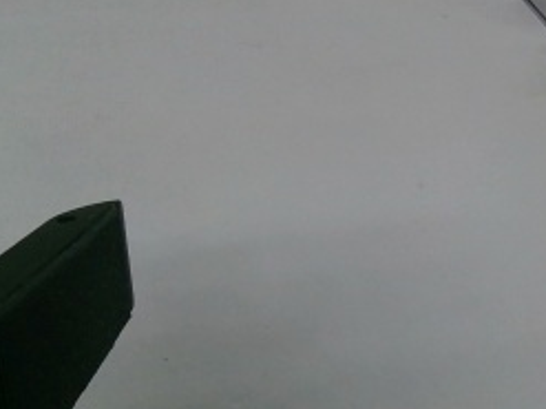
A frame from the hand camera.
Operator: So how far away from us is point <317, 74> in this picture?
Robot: 23 cm
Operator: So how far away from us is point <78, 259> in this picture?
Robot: 8 cm
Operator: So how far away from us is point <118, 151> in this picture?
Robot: 19 cm
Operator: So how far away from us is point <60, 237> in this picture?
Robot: 8 cm
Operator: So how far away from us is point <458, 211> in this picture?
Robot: 20 cm
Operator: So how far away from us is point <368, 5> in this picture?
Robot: 28 cm
